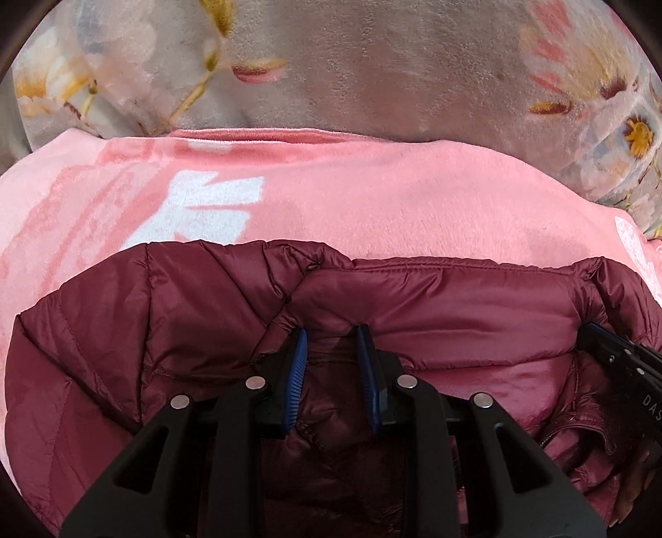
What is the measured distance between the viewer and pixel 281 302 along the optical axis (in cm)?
11.7

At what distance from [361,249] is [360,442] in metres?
0.10

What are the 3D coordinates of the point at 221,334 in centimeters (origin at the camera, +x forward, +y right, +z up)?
(10.1, -4.7, -2.8)

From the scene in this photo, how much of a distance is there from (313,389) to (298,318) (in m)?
0.03

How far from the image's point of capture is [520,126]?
159mm

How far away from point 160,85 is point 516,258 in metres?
0.31

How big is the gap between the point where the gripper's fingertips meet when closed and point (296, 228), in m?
0.07

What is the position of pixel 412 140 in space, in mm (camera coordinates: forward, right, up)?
(205, 75, 119)

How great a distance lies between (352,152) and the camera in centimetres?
19.6

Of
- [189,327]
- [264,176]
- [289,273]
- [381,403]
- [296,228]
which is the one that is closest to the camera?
[381,403]

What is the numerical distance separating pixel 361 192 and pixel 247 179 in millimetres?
85

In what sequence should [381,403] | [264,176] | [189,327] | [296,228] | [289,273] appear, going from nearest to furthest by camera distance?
[381,403]
[189,327]
[289,273]
[296,228]
[264,176]

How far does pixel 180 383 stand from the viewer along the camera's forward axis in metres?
0.09

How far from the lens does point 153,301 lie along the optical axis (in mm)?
100

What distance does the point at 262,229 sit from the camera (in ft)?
0.48

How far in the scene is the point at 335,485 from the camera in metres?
0.07

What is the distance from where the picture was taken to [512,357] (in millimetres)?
95

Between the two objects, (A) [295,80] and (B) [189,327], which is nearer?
(B) [189,327]

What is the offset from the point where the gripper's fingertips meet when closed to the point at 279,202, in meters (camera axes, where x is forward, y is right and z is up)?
(0.030, -0.033, 0.079)

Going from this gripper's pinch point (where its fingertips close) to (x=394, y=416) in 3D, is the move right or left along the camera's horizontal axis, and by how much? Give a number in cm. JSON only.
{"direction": "right", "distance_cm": 2.0}

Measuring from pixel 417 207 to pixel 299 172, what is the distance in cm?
9.0

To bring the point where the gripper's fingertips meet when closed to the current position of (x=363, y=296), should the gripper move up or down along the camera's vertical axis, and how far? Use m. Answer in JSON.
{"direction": "up", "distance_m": 0.023}

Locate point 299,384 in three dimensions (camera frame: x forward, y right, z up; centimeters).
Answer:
(8.7, -1.1, -4.2)

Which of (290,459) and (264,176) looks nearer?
(290,459)

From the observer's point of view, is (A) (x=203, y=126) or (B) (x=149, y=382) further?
(A) (x=203, y=126)

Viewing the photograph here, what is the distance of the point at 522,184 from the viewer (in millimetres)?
172

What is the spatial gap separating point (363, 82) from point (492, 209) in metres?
0.14
